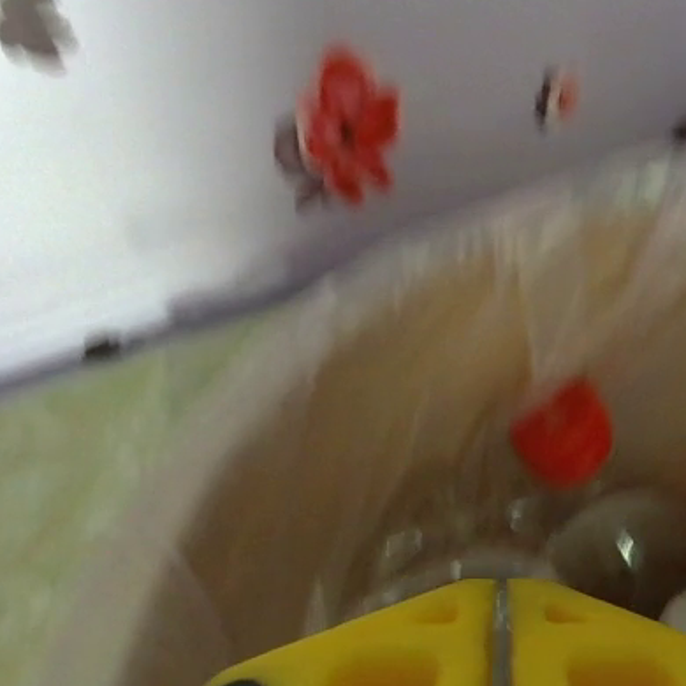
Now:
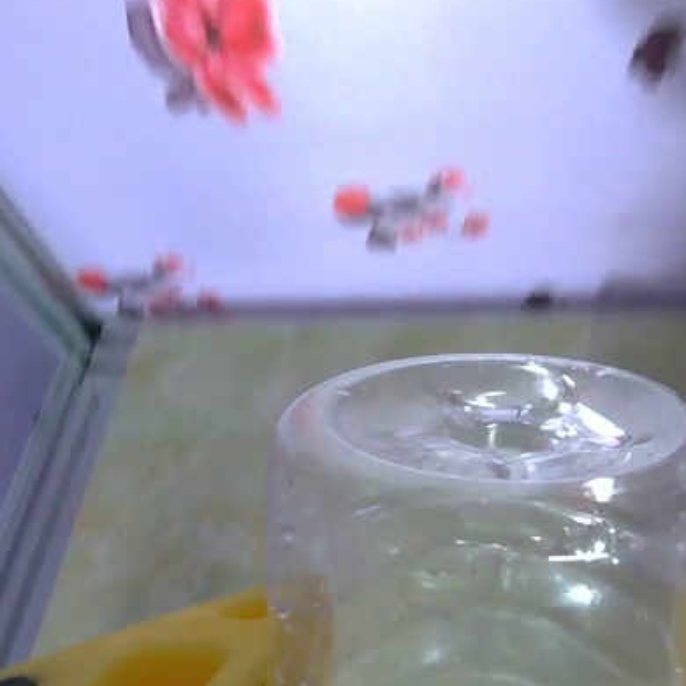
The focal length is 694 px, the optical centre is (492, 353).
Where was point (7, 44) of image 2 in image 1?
out of view
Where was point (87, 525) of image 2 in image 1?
out of view
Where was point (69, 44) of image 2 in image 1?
out of view
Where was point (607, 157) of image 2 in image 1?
[64, 166]
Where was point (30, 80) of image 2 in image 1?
out of view
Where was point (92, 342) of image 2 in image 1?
out of view
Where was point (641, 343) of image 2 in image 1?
[226, 362]
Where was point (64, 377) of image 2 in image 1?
out of view
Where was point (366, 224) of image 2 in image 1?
out of view
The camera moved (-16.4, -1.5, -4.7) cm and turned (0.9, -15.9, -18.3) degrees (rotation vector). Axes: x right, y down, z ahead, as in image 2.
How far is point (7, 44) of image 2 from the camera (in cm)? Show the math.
Same point in image 1: out of view, so can't triangulate
Depth by eye: about 40.3 cm
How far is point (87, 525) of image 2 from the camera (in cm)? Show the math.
Same point in image 1: out of view, so can't triangulate
Depth by eye: about 47.8 cm
